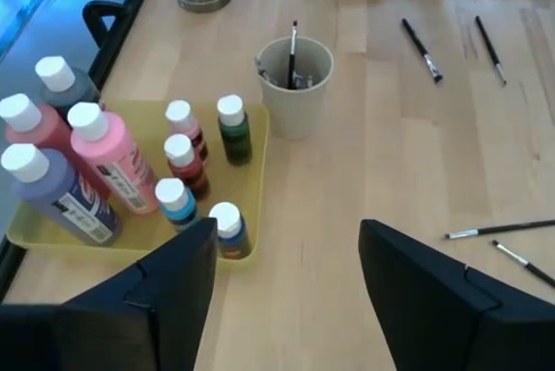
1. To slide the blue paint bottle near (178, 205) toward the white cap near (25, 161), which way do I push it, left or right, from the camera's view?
left
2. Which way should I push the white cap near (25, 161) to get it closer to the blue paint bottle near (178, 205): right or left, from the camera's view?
right
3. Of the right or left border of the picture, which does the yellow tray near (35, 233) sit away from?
right
